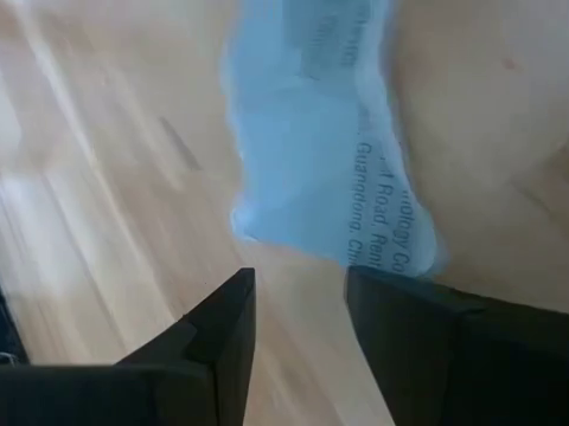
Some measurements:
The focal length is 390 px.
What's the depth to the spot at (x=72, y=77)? The spot at (x=72, y=77) sits about 19.1cm away.
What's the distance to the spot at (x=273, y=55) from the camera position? 11.6cm from the camera.
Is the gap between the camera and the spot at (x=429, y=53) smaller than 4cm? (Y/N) N.
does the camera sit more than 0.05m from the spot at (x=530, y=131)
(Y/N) Y.
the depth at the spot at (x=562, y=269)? That's 8.4cm.
